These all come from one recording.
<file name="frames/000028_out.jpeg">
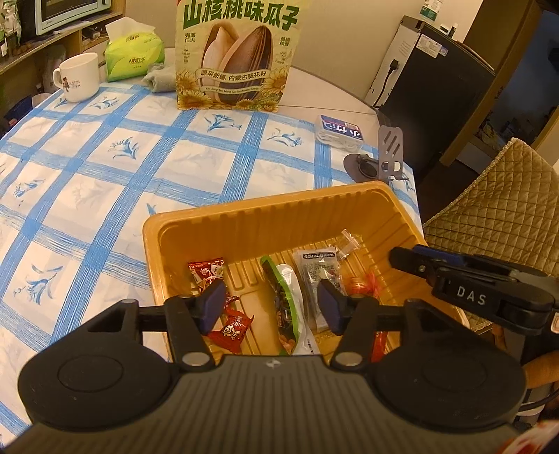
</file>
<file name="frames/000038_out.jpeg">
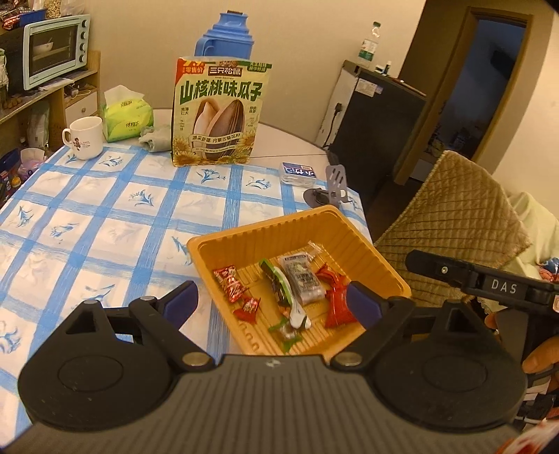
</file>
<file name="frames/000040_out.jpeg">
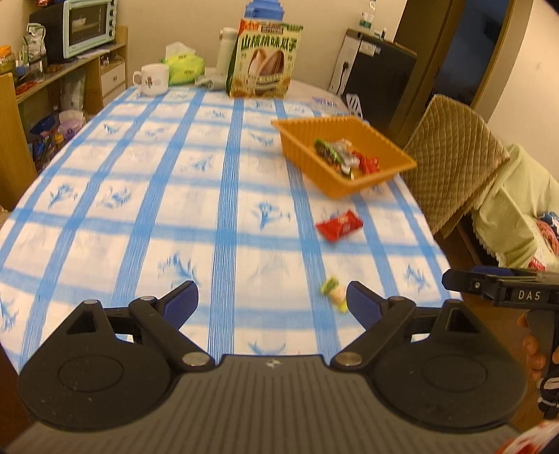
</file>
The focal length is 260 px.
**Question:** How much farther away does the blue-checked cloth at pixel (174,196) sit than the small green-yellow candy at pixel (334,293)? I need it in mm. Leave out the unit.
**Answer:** 72

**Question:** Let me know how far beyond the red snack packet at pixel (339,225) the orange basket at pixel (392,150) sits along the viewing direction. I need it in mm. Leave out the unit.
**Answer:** 179

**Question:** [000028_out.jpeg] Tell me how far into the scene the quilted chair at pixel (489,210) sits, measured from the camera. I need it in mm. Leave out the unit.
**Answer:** 536

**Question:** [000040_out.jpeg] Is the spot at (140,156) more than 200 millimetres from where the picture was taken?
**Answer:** yep

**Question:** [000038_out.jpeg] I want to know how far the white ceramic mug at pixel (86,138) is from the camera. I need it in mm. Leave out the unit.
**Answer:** 458

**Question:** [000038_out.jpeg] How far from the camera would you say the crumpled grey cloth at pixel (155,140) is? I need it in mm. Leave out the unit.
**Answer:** 556

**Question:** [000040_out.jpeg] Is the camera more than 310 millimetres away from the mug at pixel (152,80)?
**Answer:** yep

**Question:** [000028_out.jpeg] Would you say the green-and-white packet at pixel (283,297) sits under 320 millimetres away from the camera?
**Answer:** yep

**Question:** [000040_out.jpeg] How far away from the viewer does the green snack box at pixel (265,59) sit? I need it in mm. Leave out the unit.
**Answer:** 646

